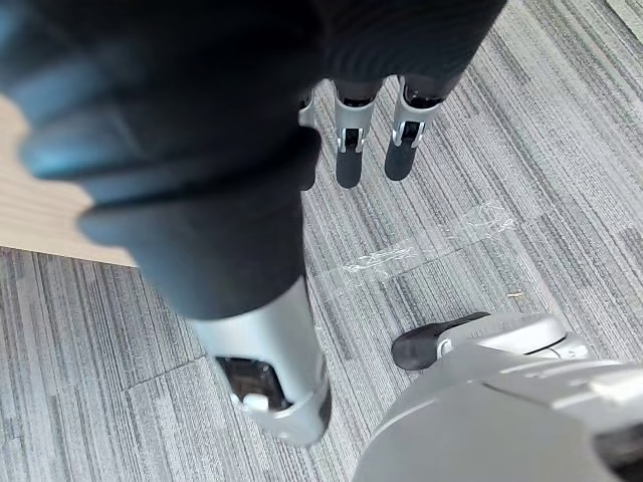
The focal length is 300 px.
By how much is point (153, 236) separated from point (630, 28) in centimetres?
88.6

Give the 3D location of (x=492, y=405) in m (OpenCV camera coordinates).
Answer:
(0.084, 0.071, 0.142)

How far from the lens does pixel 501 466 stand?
0.358 ft

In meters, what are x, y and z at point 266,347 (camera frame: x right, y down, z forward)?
(-0.010, 0.020, 0.065)

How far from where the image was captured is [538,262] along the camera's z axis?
525 millimetres

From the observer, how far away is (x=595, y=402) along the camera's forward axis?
0.373ft

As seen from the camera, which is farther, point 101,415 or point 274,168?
point 101,415

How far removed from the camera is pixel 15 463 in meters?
0.775

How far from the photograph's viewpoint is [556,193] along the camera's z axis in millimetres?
534

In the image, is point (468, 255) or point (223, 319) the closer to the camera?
point (223, 319)

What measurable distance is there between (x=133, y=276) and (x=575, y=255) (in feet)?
3.044

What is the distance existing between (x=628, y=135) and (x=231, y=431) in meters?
0.919

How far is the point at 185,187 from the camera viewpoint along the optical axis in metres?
0.045

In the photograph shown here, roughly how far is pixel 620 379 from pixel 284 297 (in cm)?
14.9

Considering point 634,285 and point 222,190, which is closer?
point 222,190

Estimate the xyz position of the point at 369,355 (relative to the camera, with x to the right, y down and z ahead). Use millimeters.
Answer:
(109, 197, 579)

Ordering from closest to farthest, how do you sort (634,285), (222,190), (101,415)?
(222,190) < (634,285) < (101,415)

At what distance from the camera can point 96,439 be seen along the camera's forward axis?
0.716 meters

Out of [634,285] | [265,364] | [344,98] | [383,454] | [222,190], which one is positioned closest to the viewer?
[222,190]

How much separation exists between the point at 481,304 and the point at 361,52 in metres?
0.570

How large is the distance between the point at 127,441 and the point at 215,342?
848 mm

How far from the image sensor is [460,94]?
1.994ft

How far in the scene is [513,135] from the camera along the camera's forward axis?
0.568 m
